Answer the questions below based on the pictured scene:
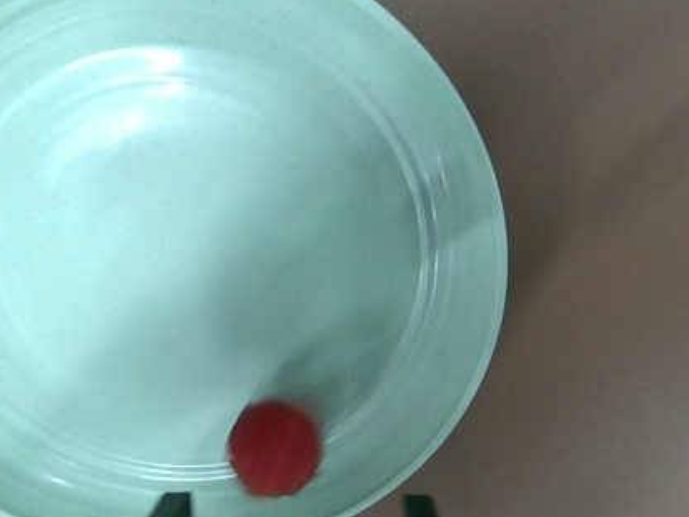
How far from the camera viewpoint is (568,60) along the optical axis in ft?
0.643

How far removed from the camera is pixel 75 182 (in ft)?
0.628

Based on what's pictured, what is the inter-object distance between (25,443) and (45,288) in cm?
5.4

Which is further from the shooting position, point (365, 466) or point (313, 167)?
point (365, 466)

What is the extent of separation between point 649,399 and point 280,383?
138 millimetres

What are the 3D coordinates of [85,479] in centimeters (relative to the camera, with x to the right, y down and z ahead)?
(-8.9, 7.6, 21.6)

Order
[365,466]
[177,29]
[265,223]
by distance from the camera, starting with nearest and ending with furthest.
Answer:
[177,29] → [265,223] → [365,466]

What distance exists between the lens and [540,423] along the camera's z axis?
23.9cm

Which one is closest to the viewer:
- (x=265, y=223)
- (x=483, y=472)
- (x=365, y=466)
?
(x=265, y=223)

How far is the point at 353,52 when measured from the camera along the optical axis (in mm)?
175

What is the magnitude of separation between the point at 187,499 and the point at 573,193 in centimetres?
14.9

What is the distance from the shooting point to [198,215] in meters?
0.198

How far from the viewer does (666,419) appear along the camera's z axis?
244mm

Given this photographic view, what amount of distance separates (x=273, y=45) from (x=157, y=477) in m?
0.150

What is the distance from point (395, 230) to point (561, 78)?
0.068m

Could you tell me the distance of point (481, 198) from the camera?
0.603 ft

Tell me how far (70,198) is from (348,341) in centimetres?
9.8

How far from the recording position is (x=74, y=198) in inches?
7.60

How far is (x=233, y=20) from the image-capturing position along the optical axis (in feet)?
0.581

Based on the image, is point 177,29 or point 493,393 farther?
point 493,393

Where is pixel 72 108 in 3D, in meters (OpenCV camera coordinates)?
(-0.078, -0.043, 0.184)

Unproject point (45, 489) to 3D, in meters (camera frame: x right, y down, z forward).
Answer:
(-0.101, 0.078, 0.212)
